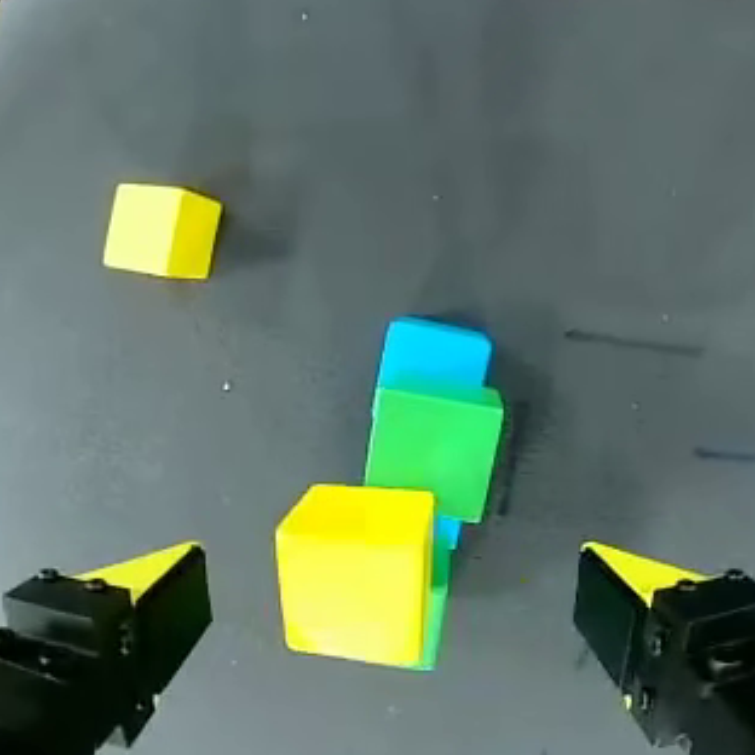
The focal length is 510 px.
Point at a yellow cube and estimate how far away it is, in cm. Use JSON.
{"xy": [354, 545], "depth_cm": 9.3}
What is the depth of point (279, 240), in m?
0.18
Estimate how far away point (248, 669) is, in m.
0.21
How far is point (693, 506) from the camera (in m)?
0.17
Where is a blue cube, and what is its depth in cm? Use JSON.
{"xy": [429, 352], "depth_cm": 14.7}
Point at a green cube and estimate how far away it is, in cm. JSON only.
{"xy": [434, 427], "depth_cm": 12.0}
